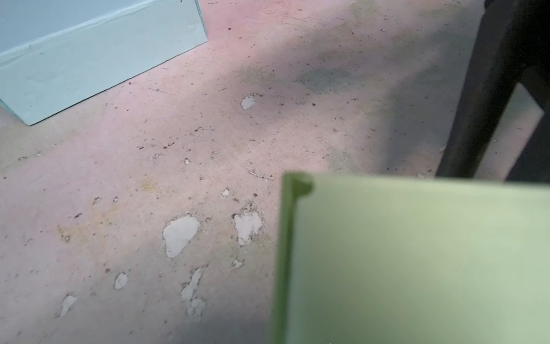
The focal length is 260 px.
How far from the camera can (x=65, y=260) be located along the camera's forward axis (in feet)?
0.47

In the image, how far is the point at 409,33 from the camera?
0.23 metres

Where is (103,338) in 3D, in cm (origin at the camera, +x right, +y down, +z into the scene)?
(-7.3, 6.7, 11.9)

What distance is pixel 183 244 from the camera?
0.459 feet

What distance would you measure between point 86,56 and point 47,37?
0.067 ft

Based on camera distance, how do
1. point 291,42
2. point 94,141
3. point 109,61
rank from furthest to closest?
point 291,42
point 109,61
point 94,141

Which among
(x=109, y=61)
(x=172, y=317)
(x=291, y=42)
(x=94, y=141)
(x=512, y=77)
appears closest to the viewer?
(x=512, y=77)

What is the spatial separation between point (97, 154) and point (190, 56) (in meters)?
0.11

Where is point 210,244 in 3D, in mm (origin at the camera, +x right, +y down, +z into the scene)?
(-32, 35, 137)

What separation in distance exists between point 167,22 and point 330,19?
0.481 feet

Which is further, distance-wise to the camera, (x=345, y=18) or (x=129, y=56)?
(x=345, y=18)

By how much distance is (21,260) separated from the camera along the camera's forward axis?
0.481 feet

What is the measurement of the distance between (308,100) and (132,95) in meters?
0.14

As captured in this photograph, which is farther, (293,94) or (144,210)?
(293,94)

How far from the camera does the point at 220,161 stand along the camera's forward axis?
16.9 cm

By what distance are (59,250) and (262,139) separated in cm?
12.2

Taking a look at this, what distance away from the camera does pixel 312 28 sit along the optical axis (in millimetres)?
255

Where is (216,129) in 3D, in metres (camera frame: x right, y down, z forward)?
(-0.039, -0.026, 0.187)

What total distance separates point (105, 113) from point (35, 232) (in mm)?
88

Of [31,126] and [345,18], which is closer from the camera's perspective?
[31,126]

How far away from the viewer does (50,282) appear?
0.14m

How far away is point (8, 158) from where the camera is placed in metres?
0.19

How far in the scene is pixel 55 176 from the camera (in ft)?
0.58
